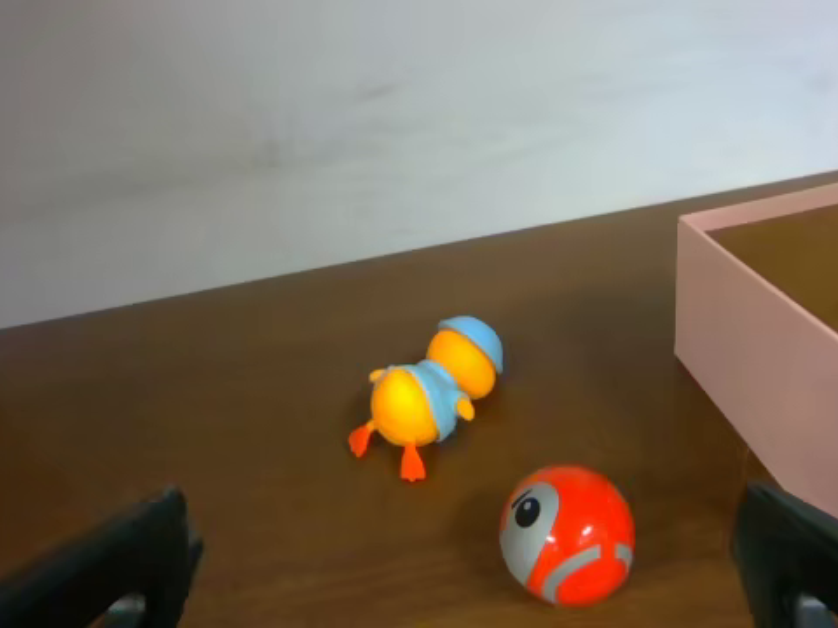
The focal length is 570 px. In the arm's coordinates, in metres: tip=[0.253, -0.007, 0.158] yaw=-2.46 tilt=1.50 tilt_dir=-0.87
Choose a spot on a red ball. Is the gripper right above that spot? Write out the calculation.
Red ball: pixel (566, 531)
Where the gripper would land: below the image
Offset right in the image ≈ 0.020 m
Offset up in the image ≈ 0.087 m
Image right, in the arm's axes = (cos(yaw), sin(yaw)) = (cos(-2.46), sin(-2.46)) = (-0.777, -0.630)
Image up, in the arm's axes = (-sin(yaw), cos(yaw)) = (0.630, -0.777)
Move = offset right × image right + offset up × image up = 0.020 × (-0.777, -0.630) + 0.087 × (0.630, -0.777) = (0.039, -0.080) m
Target = tip + move = (0.253, -0.007) + (0.039, -0.080) = (0.292, -0.087) m
Distance to move = √(0.039² + (-0.080)²) = 0.089 m
Lined up (within 0.02 m)? 0.089 ≥ 0.02, so no
